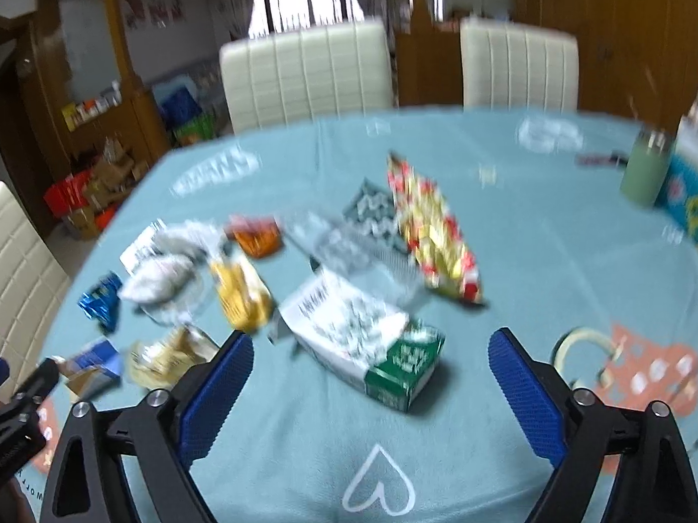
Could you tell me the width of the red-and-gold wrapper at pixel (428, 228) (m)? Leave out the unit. 0.053
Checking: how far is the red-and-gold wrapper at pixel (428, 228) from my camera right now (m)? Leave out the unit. 0.296
